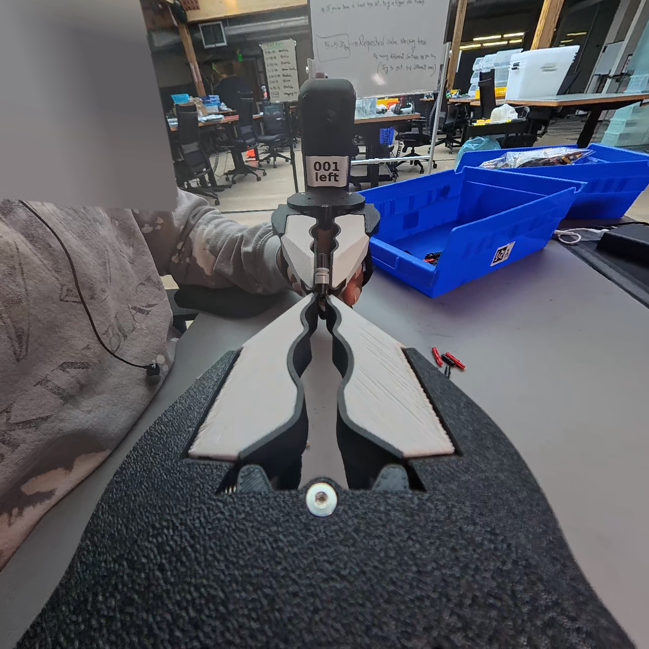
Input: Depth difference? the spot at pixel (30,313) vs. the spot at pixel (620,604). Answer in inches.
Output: 2.1
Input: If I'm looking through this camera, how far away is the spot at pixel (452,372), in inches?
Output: 11.0
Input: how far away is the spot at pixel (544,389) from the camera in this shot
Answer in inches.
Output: 10.0
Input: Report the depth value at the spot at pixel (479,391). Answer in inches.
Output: 10.2
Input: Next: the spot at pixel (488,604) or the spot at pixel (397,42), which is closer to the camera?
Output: spot at pixel (488,604)
